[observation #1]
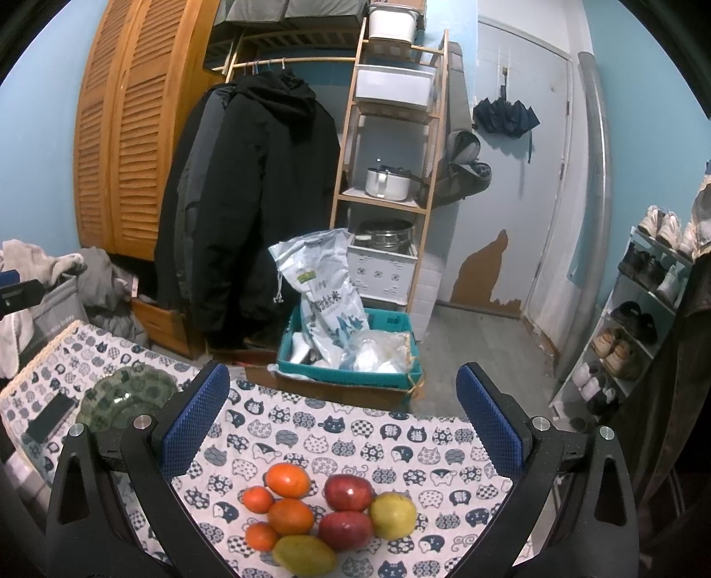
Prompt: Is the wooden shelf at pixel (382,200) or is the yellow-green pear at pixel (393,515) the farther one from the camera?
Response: wooden shelf

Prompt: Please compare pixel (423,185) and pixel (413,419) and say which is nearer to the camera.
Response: pixel (413,419)

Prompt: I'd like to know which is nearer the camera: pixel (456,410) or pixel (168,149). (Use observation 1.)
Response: pixel (168,149)

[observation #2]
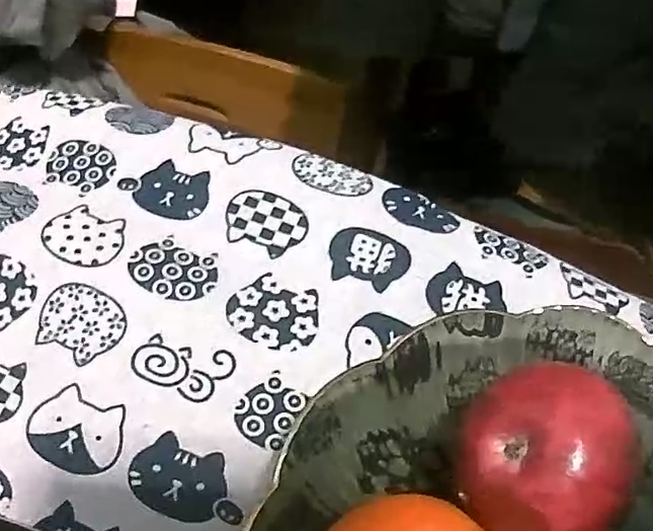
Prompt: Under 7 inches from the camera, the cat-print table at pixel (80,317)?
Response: No

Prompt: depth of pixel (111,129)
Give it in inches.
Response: 13.1

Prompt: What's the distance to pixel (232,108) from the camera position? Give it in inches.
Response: 30.1

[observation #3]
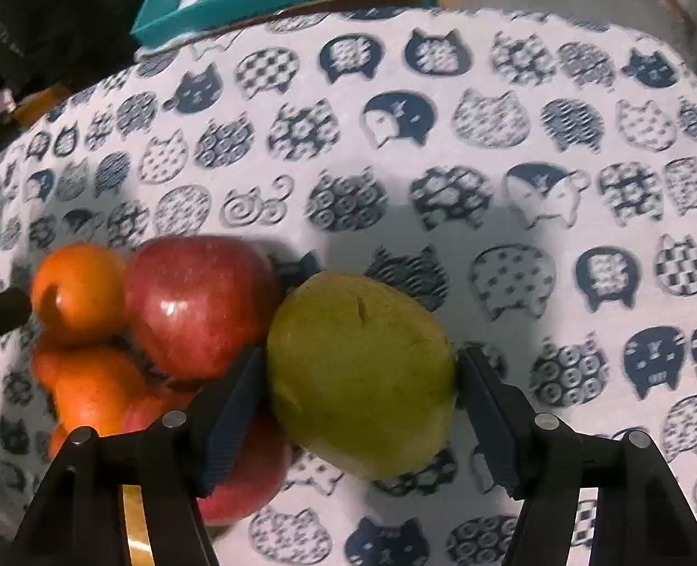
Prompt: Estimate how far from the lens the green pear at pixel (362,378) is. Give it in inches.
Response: 3.9

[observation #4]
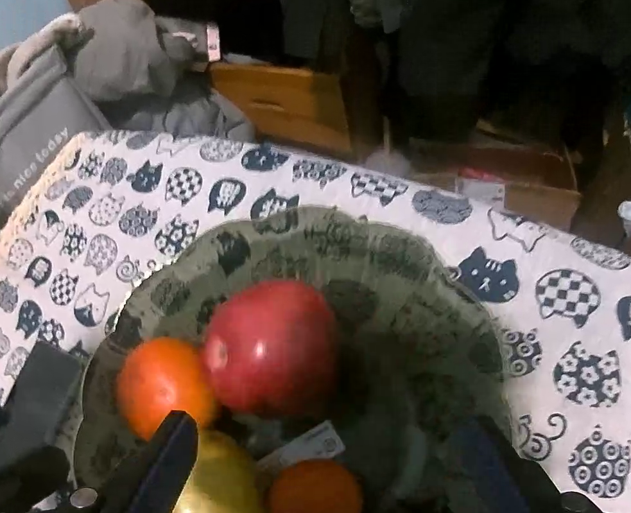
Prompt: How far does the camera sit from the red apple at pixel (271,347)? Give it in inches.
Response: 6.7

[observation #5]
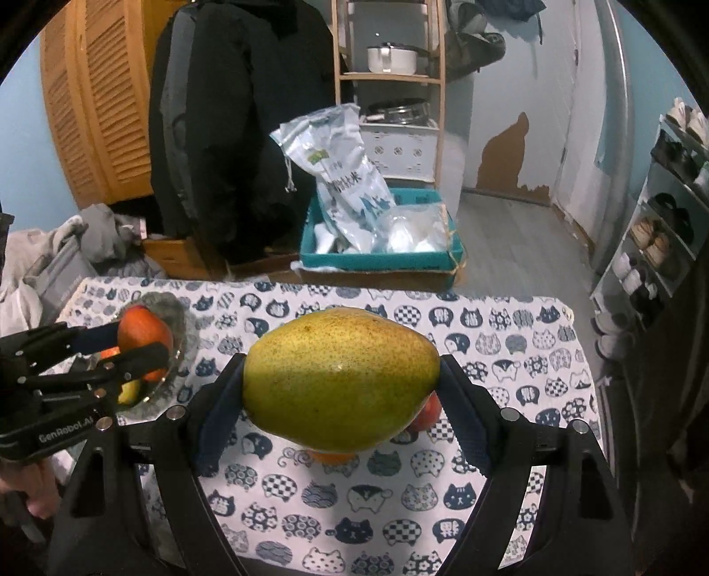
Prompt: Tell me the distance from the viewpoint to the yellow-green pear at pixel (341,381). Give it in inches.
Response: 3.5

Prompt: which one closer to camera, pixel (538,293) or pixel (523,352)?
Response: pixel (523,352)

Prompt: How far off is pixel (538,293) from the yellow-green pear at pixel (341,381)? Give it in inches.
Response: 46.4

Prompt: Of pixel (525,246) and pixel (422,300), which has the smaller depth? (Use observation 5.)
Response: pixel (422,300)

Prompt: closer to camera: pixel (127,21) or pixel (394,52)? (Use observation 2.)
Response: pixel (394,52)

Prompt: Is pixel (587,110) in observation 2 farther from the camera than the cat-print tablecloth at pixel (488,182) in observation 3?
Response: Yes

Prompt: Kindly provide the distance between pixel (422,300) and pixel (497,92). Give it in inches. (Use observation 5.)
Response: 56.8

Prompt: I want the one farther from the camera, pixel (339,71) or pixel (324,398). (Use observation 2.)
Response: pixel (339,71)

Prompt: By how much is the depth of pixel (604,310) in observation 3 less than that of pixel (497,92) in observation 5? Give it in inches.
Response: 35.5

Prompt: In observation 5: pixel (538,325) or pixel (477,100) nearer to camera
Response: pixel (538,325)

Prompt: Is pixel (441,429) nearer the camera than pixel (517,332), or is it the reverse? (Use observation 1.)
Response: pixel (441,429)

